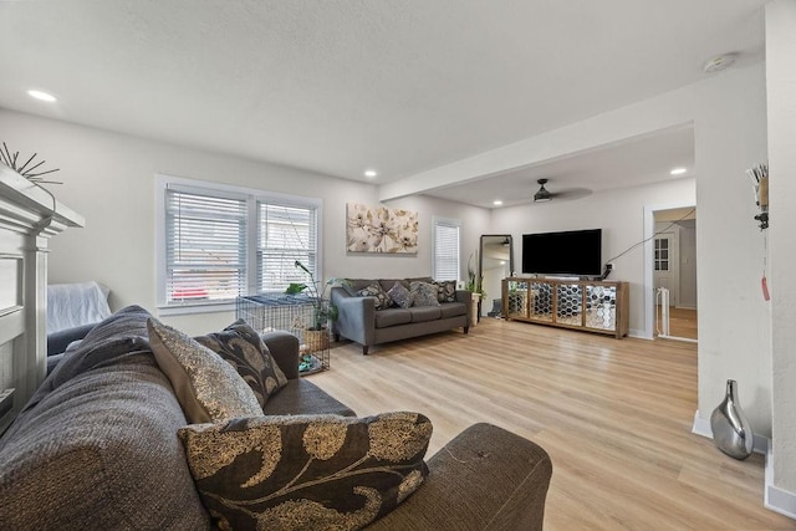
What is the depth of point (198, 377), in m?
0.820
